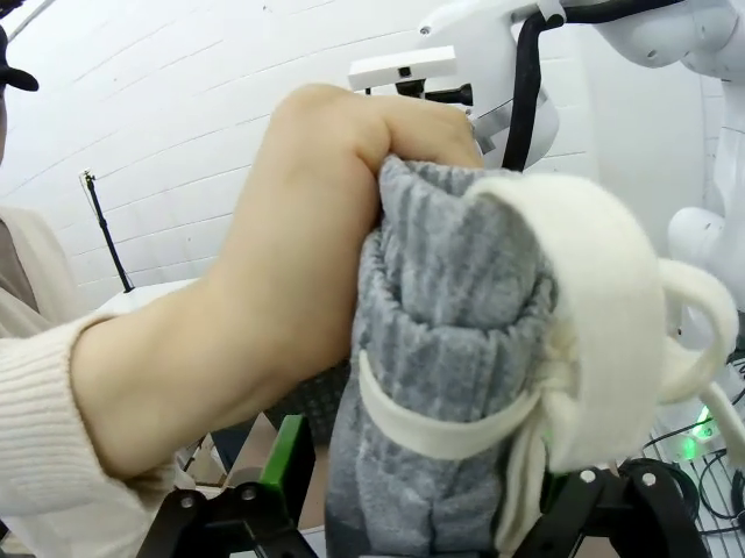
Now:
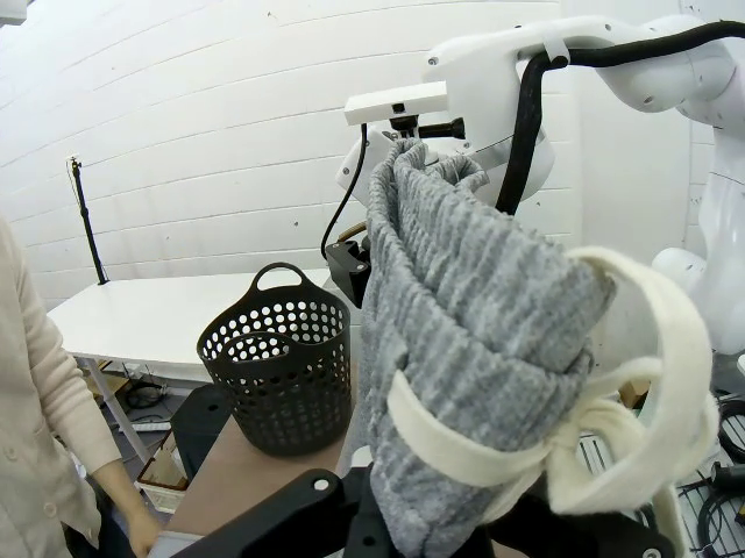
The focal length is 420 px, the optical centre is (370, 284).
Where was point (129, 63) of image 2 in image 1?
[131, 72]
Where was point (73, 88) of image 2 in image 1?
[79, 103]
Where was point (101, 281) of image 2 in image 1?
[127, 289]
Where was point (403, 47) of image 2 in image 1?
[402, 26]
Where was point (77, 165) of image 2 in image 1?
[90, 178]
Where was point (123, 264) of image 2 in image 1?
[148, 269]
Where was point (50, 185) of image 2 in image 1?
[67, 200]
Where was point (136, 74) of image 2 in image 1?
[140, 82]
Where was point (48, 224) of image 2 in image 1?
[69, 239]
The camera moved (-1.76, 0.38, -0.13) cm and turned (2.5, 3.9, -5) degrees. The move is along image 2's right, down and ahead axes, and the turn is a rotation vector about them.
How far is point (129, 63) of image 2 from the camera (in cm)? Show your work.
In image 1: (131, 72)
Lens distortion: too large to triangulate
Estimated depth ≈ 152.0 cm
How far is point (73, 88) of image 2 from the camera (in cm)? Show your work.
In image 1: (79, 103)
Lens distortion: too large to triangulate
Estimated depth ≈ 158.2 cm
